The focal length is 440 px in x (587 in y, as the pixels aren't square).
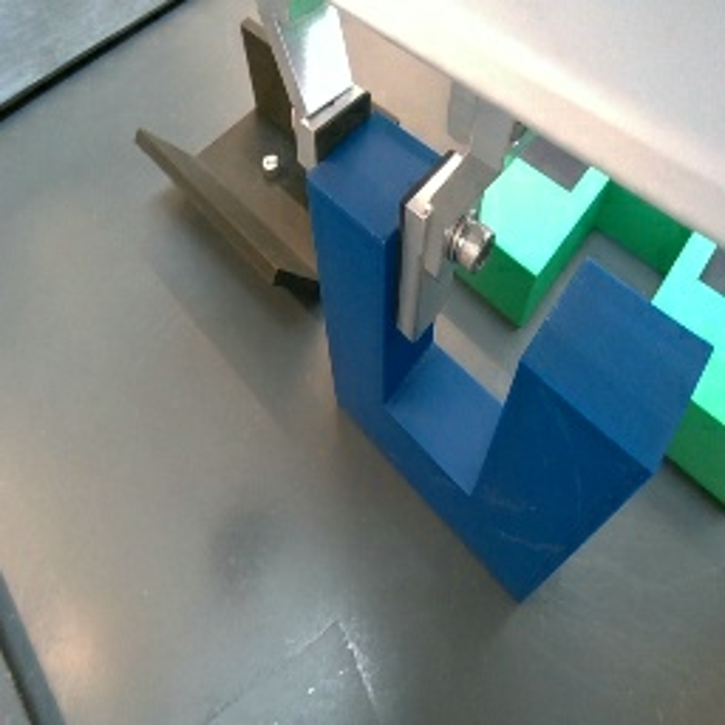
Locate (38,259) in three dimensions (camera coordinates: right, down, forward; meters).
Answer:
(-0.187, -0.046, 0.259)

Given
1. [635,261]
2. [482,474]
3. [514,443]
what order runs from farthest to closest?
[635,261] → [482,474] → [514,443]

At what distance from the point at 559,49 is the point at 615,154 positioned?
0.044ft

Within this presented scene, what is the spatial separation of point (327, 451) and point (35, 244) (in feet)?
0.685

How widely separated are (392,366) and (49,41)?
346mm

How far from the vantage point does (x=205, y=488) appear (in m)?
0.195

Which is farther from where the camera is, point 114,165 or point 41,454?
point 114,165

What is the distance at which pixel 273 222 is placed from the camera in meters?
0.250

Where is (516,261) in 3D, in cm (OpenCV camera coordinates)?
(7.3, -3.4, 19.9)

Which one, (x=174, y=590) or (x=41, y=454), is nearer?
(x=174, y=590)

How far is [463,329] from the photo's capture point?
22.1 centimetres

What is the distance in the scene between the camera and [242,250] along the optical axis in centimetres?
20.5

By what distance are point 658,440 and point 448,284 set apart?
6.6 centimetres

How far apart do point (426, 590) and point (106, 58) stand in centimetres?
37.5

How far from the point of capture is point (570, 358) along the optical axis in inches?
3.84

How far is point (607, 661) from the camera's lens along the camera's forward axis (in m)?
0.159

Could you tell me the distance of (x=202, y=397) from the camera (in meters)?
0.214

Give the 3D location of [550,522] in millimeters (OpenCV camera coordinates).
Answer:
(55, 34, 123)

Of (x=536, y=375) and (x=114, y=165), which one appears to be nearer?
(x=536, y=375)

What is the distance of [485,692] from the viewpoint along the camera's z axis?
15.7cm

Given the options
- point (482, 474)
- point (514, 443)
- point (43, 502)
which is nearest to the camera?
point (514, 443)

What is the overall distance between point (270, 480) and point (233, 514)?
19 millimetres

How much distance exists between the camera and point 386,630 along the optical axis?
0.549 feet
